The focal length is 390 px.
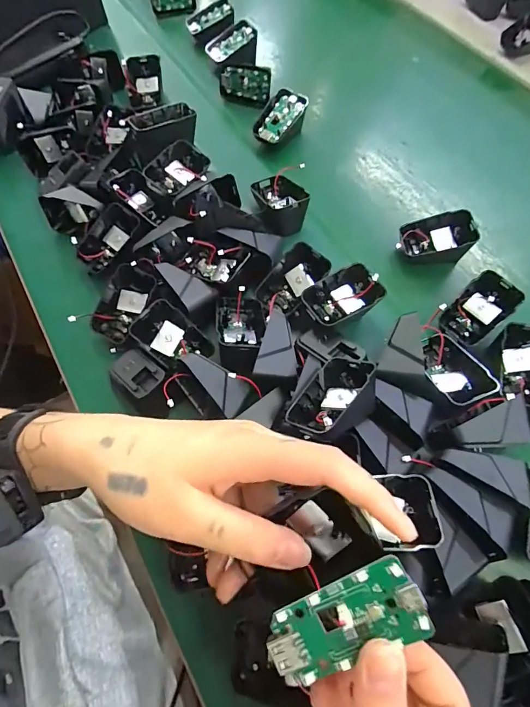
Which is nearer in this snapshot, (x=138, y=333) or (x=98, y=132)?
(x=138, y=333)

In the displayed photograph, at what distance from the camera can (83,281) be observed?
1.320 ft

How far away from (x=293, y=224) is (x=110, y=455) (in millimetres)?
307

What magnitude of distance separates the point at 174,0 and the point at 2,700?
2.791 feet

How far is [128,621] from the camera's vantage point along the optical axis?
0.306 m

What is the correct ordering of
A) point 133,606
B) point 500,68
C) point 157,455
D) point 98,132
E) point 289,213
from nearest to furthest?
point 157,455
point 133,606
point 289,213
point 98,132
point 500,68

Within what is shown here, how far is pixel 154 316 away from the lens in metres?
0.342

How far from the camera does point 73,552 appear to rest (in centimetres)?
32.9

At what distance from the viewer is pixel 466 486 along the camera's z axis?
27.3 centimetres

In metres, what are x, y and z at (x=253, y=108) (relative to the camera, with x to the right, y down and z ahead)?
(-0.015, -0.328, 0.518)

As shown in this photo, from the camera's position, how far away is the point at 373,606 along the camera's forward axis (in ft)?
0.509

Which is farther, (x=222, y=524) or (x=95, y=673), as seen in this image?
(x=95, y=673)

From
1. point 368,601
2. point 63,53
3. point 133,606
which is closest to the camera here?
point 368,601

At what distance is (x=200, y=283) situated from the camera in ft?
1.178

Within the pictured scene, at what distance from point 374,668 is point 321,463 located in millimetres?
76

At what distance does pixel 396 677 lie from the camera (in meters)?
0.145

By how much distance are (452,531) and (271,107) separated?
0.490 m

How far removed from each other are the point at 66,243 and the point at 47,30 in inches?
13.95

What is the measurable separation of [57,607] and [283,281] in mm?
320

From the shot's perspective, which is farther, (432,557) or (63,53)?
(63,53)

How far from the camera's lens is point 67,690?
24.3cm

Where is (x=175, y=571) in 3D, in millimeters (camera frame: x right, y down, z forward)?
(-63, 154, 273)

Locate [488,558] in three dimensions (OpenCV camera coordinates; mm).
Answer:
(149, 137, 259)
